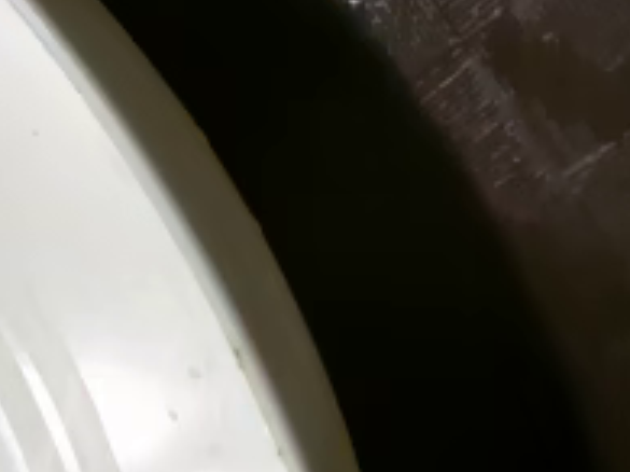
The actual distance between the point at column 140, row 43 and the point at column 130, row 195 is close to 14 millimetres.
The estimated depth of the point at column 140, row 43 from the camera is 96 millimetres.
The 3D distance between the point at column 59, row 40 and the point at column 159, row 289 comes to 25 millimetres.
